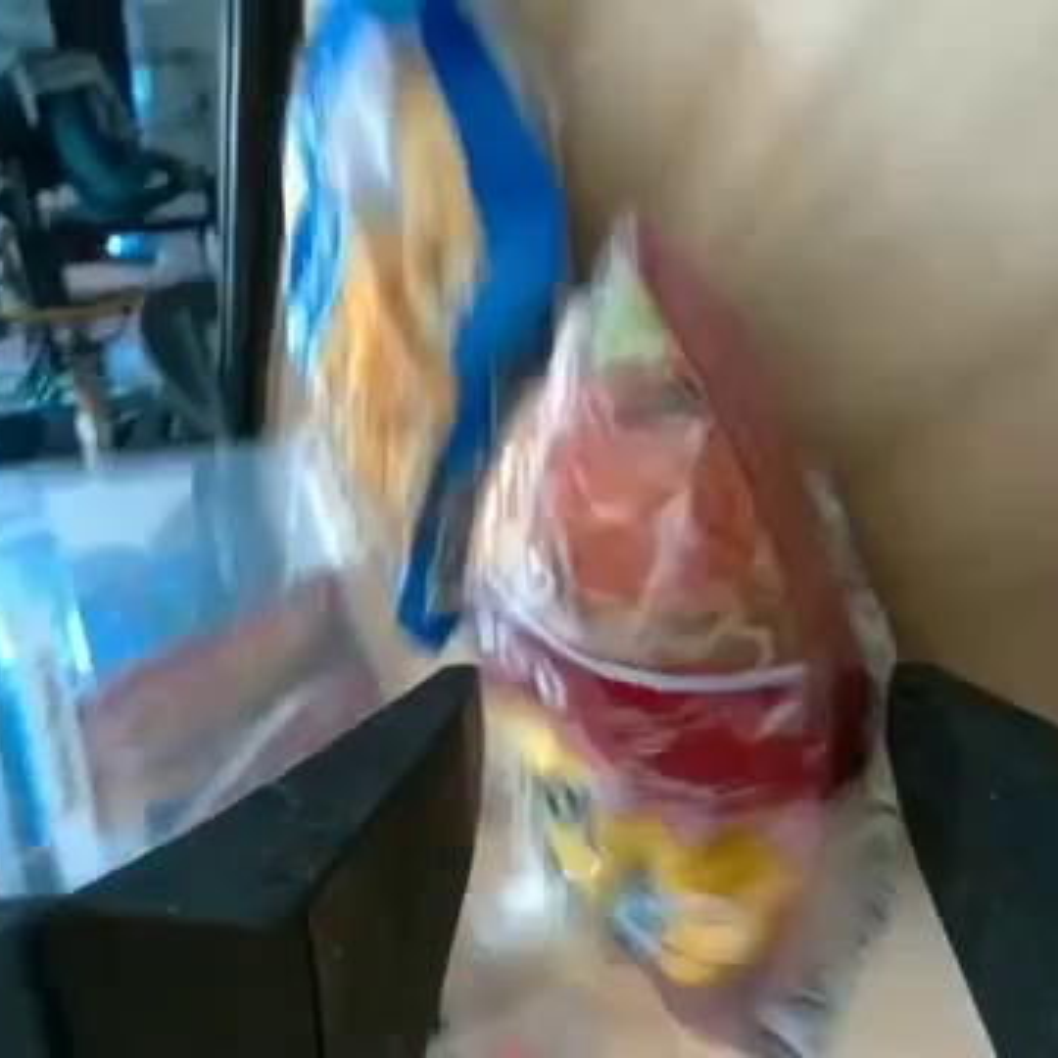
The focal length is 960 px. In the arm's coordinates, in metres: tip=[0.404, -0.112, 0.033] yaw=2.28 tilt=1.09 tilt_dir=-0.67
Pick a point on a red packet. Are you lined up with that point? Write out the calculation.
Red packet: pixel (686, 733)
Going straight down, the gripper lands at: (729, 685)
Error right in the image ≈ -0.001 m
Error up in the image ≈ -0.007 m
Image right, in the arm's axes = (cos(yaw), sin(yaw)) = (cos(2.28), sin(2.28)) = (-0.651, 0.759)
Image up, in the arm's axes = (-sin(yaw), cos(yaw)) = (-0.759, -0.651)
Move = error right × image right + error up × image up = -0.001 × (-0.651, 0.759) + (-0.007) × (-0.759, -0.651) = (0.006, 0.004) m
New position = tip + move = (0.404, -0.112) + (0.006, 0.004) = (0.410, -0.108) m
Distance to move = √(0.006² + 0.004²) = 0.007 m
Lined up (within 0.02 m)? 0.007 < 0.02, so yes
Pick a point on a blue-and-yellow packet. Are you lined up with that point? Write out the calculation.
Blue-and-yellow packet: pixel (409, 324)
Going straight down, the gripper lands at: (729, 685)
Error right in the image ≈ -0.105 m
Error up in the image ≈ 0.013 m
Image right, in the arm's axes = (cos(yaw), sin(yaw)) = (cos(2.28), sin(2.28)) = (-0.651, 0.759)
Image up, in the arm's axes = (-sin(yaw), cos(yaw)) = (-0.759, -0.651)
Move = error right × image right + error up × image up = -0.105 × (-0.651, 0.759) + 0.013 × (-0.759, -0.651) = (0.058, -0.088) m
New position = tip + move = (0.404, -0.112) + (0.058, -0.088) = (0.462, -0.200) m
Distance to move = √(0.058² + (-0.088)²) = 0.105 m
Lined up (within 0.02 m)? 0.105 ≥ 0.02, so no
